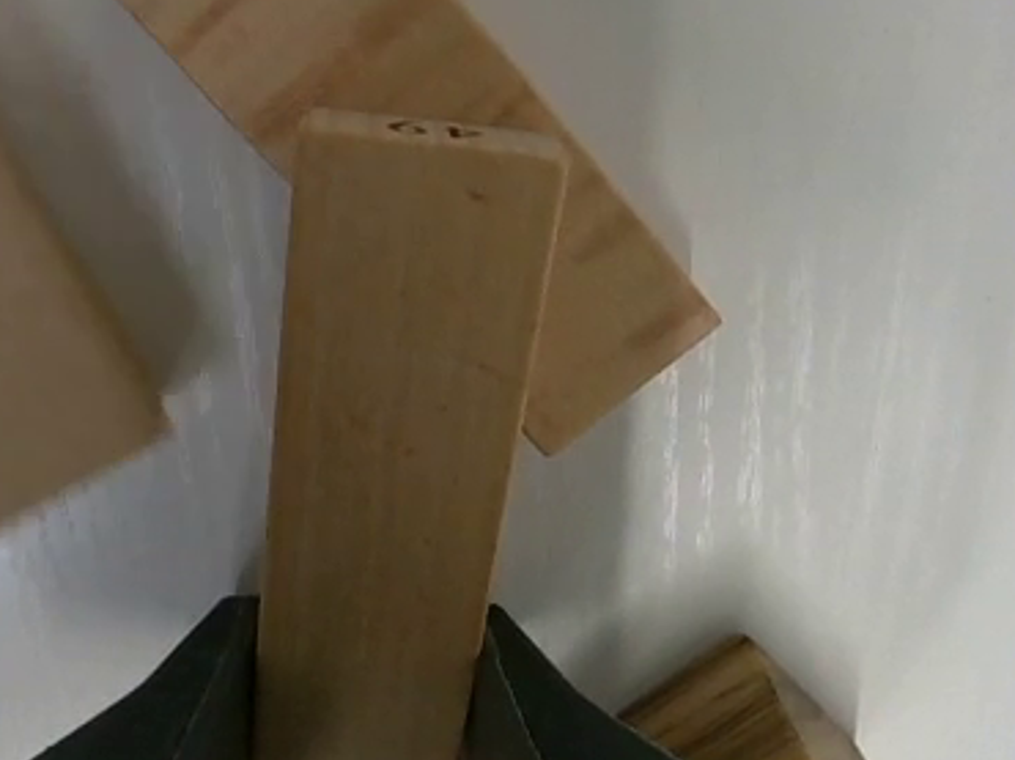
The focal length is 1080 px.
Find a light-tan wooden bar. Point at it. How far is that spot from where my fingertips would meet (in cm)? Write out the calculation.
Where the fingertips would meet: pixel (353, 631), depth ≈ 14.9 cm
Light-tan wooden bar: pixel (396, 451), depth ≈ 11.0 cm
Forward = object depth − fingertip depth = 11.0 − 14.9 = -3.9 cm
Right of the fingertips ≈ 0.5 cm
Down from the fingertips ≈ -2.4 cm
Straight-line distance = √(forward² + right² + down²) = √((-3.9)² + 0.5² + (-2.4)²) = 4.6 cm
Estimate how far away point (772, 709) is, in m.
0.136
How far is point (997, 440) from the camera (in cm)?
13.5
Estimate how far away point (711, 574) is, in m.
0.145
